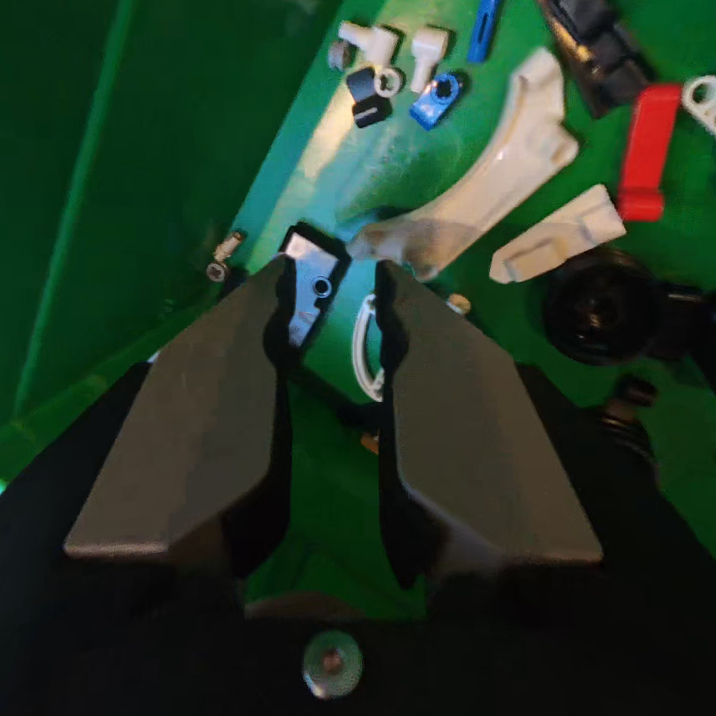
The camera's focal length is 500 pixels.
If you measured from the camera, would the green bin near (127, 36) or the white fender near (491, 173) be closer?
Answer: the green bin
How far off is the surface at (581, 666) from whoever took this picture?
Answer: 54 millimeters
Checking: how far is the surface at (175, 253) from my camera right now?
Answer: 155 millimeters
